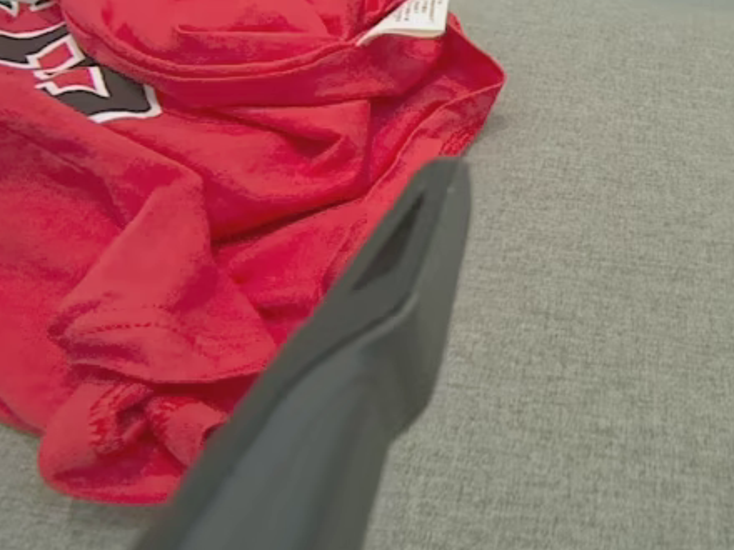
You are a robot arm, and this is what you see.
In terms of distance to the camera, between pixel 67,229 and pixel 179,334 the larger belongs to pixel 67,229.
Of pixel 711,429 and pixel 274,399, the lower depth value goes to pixel 274,399.
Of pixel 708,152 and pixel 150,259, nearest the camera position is pixel 150,259.
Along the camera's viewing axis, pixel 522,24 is 38.8 cm out.
